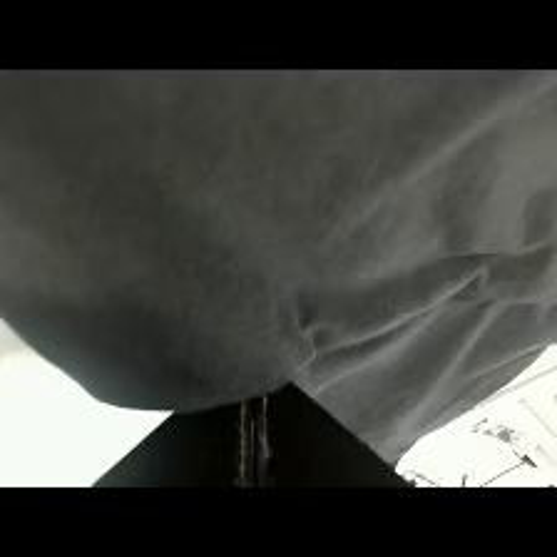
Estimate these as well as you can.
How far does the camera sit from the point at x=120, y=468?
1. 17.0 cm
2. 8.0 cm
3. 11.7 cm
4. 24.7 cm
3
